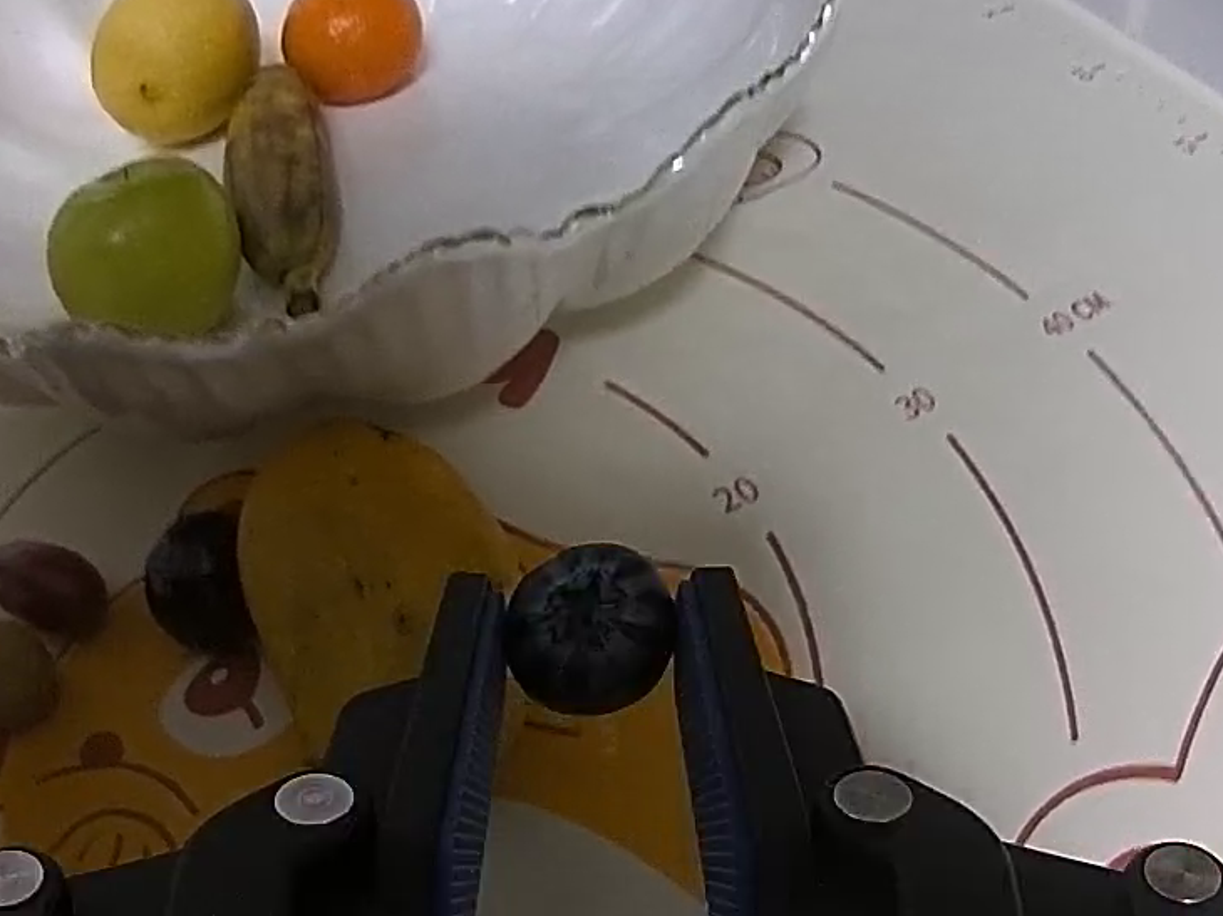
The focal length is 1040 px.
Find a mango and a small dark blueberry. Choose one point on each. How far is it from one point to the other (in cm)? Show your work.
Mango: at (356, 551), depth: about 16.9 cm
Small dark blueberry: at (590, 627), depth: about 11.6 cm
Offset in the image plane: about 3.9 cm
Depth offset = 16.9 - 11.6 = 5.3 cm
Total distance = sqrt(offset in the image plane^2 + depth offset^2) = sqrt(3.9^2 + 5.3^2) = 6.6 cm
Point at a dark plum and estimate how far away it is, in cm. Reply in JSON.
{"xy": [200, 585], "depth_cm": 18.3}
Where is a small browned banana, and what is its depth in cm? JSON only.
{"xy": [283, 183], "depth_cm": 25.3}
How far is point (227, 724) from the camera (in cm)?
18.3
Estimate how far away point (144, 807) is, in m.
0.169
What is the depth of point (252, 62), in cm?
29.9
